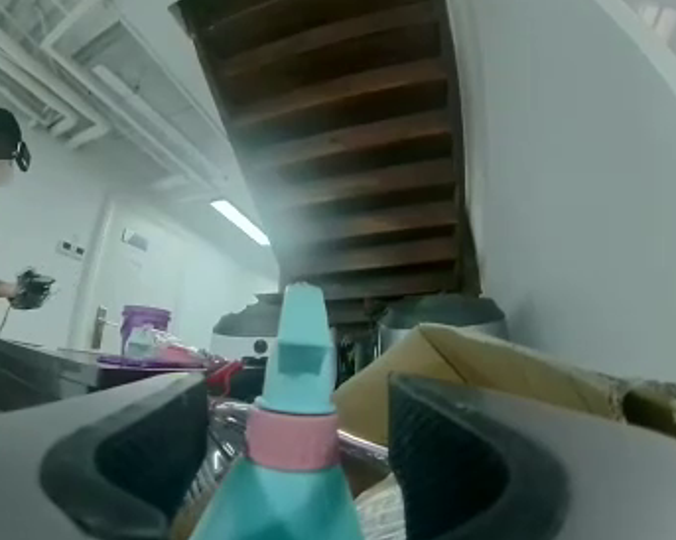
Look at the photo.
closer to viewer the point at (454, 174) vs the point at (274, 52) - the point at (274, 52)
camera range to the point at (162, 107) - 5.7 ft
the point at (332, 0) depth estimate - 3.5 ft
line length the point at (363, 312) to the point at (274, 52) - 5.9 ft
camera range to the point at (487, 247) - 5.7 ft
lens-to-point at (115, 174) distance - 6.4 ft
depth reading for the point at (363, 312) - 7.3 ft
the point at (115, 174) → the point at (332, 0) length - 6.9 ft
